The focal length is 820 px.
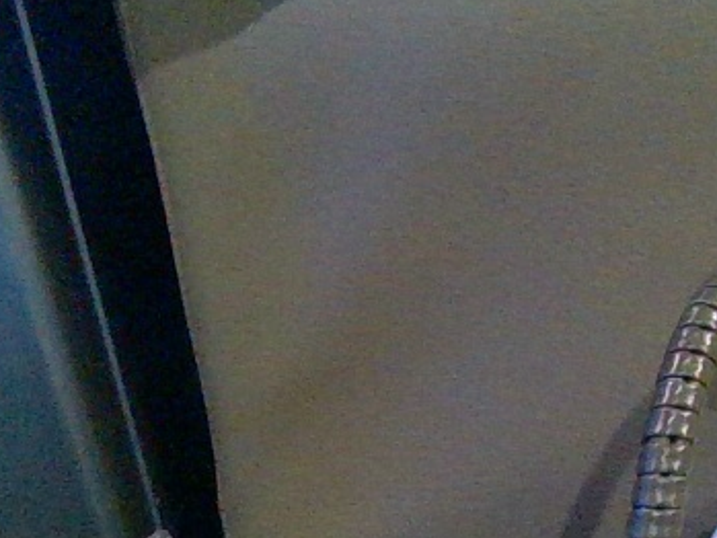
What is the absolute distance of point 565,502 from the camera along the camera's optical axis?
0.974 ft

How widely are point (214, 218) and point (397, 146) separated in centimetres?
6.2

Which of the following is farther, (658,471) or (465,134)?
(465,134)

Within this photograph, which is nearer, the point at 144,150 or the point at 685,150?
the point at 685,150

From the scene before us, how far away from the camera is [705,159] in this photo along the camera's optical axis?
0.808 ft

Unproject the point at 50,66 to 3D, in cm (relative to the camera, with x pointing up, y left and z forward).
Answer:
(5.8, 8.8, 25.2)

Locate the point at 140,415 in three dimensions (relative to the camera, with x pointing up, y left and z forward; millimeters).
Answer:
(-54, 79, 303)

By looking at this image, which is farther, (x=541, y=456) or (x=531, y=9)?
(x=541, y=456)

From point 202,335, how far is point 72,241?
1.99 inches

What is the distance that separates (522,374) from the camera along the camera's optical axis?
0.278m

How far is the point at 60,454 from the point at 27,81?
0.124 m

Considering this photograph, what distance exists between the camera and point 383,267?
0.876 feet

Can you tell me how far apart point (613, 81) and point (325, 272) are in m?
0.106

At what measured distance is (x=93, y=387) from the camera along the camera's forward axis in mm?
285

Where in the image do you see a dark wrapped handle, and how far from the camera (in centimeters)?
[678,479], 16.1 centimeters

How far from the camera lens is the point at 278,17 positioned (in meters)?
0.241

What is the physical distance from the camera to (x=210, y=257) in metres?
0.271

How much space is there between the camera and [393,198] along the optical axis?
10.15 inches
